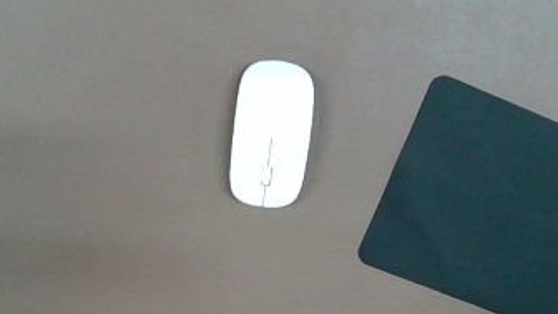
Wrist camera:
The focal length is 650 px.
<question>Looking at the picture, what's the actual width of the white mouse near 274,105? Answer in a sentence.</question>
<answer>I'd estimate 2.2 inches.</answer>
<question>Guess the length of the white mouse near 274,105. Tell me briefly.</question>
<answer>Probably 4.4 inches.</answer>
